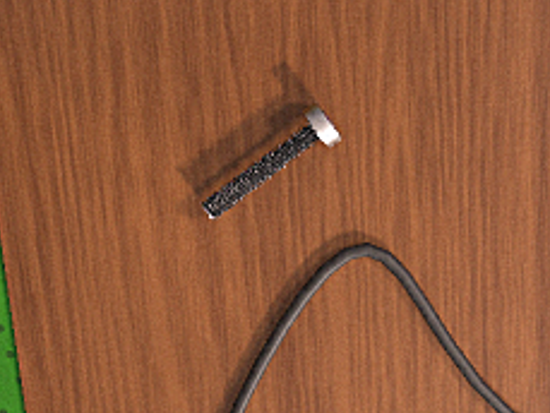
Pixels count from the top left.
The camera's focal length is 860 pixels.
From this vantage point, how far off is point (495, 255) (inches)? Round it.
12
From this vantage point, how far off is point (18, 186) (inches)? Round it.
12
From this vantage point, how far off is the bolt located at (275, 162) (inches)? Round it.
11
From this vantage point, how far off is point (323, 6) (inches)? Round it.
11
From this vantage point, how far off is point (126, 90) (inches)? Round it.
12
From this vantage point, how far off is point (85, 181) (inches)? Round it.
12
